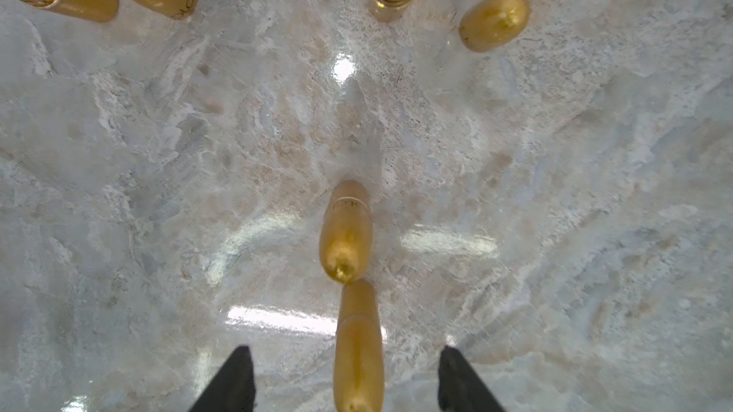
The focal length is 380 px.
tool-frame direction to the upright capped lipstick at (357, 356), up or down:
down
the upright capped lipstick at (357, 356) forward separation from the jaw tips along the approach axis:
0.028 metres
